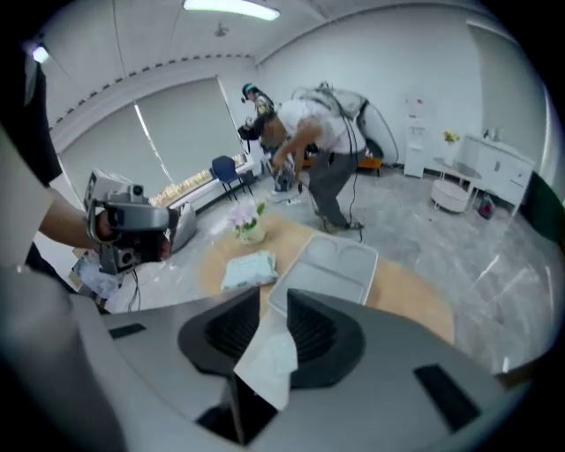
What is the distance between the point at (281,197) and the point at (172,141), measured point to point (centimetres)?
246.0 cm
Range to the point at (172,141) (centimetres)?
198.4 cm
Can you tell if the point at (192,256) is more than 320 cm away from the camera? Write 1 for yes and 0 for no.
0
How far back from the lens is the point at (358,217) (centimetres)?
121.5 cm
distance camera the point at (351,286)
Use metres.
0.263 m
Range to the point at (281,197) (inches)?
81.4 in
